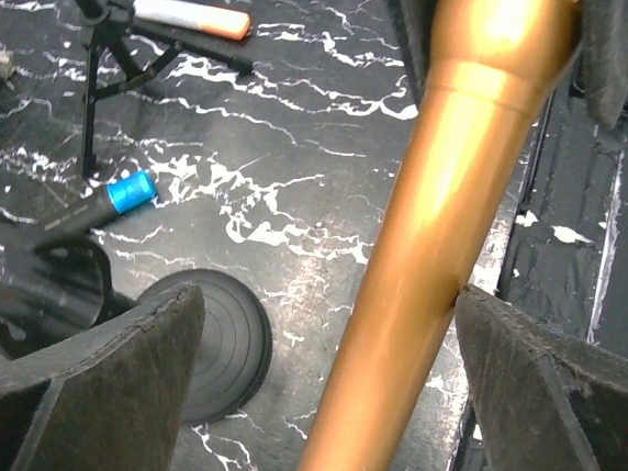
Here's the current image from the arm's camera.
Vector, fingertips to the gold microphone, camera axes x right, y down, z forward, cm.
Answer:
(4.7, -7.5, -2.7)
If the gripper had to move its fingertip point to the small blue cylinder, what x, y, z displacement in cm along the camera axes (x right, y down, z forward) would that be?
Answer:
(-16.1, -5.0, 23.2)
